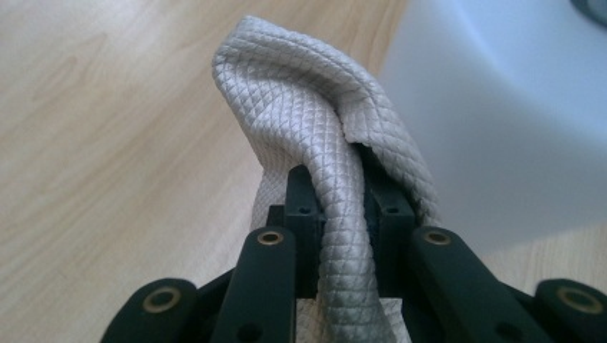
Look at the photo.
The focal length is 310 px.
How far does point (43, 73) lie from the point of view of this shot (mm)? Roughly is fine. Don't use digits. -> one hundred eighty-seven millimetres
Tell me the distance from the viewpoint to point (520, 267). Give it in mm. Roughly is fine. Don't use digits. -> one hundred sixty-one millimetres
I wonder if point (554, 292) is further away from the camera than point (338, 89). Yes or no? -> no
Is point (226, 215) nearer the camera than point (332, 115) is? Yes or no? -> no
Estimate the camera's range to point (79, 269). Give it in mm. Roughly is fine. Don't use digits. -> one hundred forty-five millimetres
